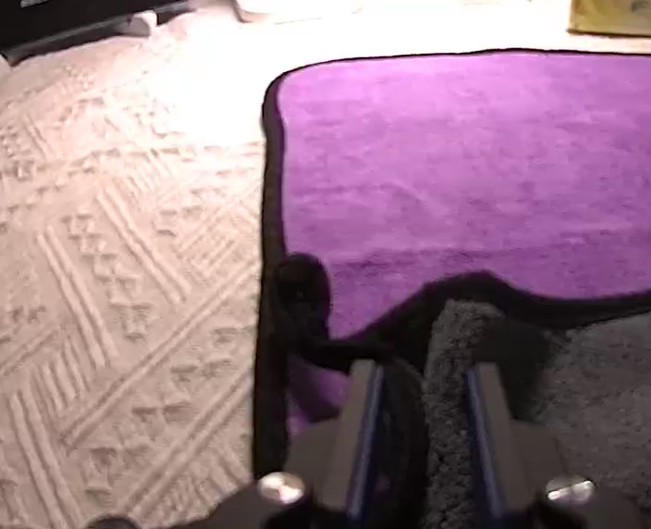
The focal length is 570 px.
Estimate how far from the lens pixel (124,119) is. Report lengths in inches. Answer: 11.8
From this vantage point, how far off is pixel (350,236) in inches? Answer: 7.9
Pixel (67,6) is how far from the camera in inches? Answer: 15.8
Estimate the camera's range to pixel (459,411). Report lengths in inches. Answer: 4.7
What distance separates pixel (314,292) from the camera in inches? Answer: 6.1
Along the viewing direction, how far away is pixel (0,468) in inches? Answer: 5.4
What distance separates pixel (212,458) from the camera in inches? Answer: 5.6
